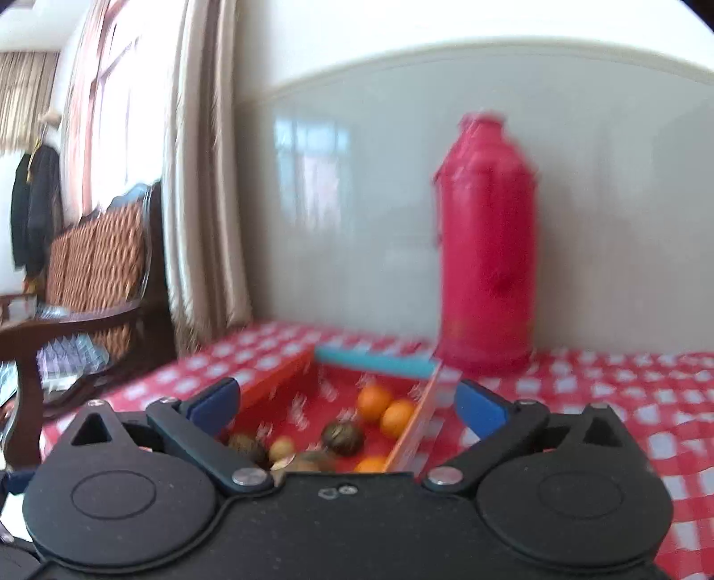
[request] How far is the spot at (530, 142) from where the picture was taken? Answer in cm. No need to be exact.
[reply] Roughly 45 centimeters from the viewpoint.
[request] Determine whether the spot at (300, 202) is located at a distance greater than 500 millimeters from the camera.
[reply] Yes
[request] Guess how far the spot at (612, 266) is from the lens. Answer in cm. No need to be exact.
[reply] The depth is 43 centimeters.
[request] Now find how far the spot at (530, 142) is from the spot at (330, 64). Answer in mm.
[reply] roughly 444 millimeters
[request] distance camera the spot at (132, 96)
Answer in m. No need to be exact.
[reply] It's roughly 1.11 meters from the lens.
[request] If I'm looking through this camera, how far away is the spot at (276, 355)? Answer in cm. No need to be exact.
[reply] Roughly 55 centimeters.
